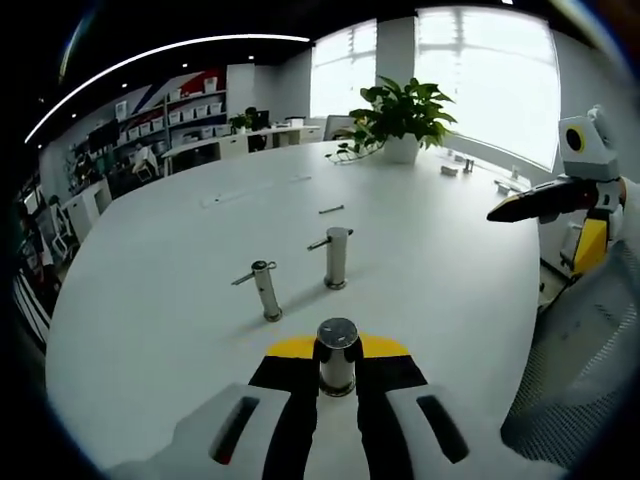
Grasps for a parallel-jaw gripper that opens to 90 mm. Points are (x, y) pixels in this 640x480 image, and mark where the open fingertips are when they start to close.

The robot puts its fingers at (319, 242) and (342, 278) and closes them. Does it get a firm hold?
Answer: Yes

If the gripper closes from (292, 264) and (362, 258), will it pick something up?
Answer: Yes

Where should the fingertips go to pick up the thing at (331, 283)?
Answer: [[312, 254], [355, 261]]

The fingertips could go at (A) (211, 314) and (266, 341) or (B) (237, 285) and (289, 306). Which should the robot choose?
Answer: B

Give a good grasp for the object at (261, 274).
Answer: [[247, 284], [280, 306]]

